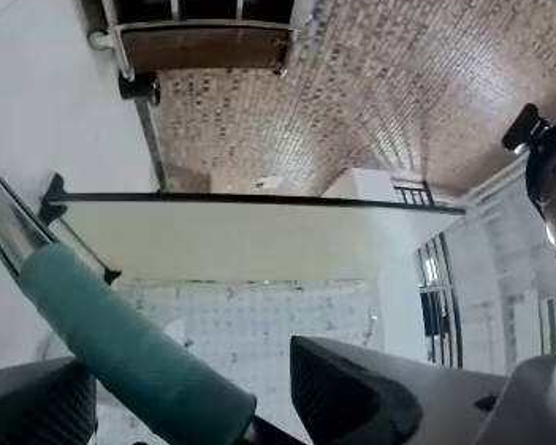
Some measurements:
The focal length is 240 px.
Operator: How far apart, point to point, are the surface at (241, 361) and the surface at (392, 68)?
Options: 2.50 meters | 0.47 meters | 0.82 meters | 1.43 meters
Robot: 2.50 meters
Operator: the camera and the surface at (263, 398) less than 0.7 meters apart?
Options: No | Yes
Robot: No
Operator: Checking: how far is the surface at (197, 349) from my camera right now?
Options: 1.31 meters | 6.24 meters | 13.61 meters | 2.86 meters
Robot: 1.31 meters
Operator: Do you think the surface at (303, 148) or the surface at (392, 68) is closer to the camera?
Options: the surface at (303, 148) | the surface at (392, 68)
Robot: the surface at (392, 68)
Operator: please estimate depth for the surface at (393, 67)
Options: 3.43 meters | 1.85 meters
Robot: 1.85 meters
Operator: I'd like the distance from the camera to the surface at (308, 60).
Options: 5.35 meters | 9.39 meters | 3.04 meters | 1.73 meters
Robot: 1.73 meters
